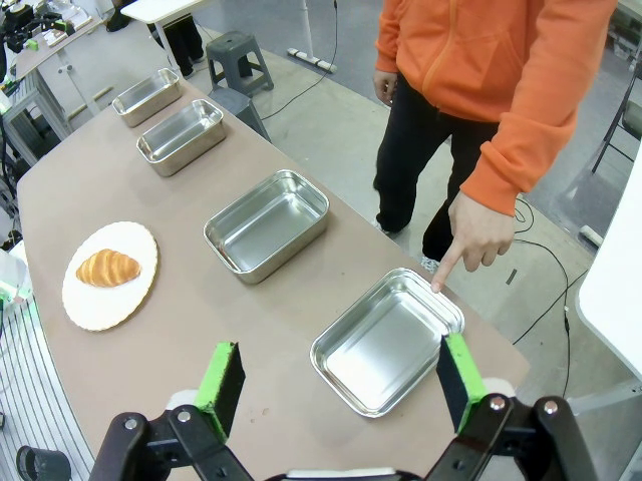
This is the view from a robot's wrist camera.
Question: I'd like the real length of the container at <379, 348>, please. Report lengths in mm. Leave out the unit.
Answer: 183

